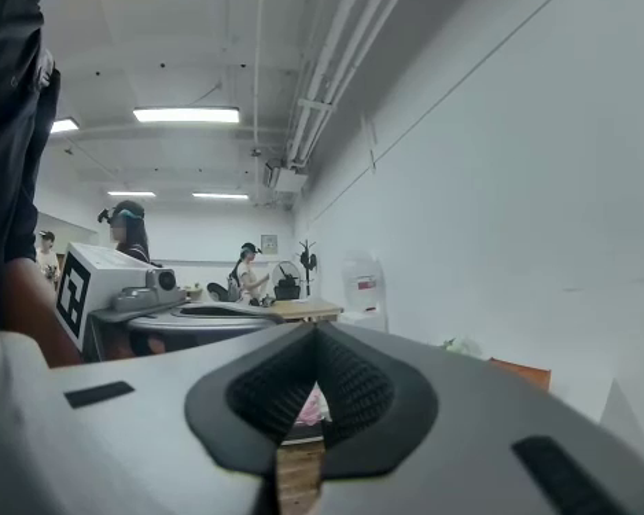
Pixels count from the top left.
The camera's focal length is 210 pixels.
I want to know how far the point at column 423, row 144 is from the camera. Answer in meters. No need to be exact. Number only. 1.1
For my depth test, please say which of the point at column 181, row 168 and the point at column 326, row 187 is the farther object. point at column 181, row 168
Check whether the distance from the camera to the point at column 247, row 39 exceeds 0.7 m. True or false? true
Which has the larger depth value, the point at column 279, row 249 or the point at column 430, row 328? point at column 279, row 249
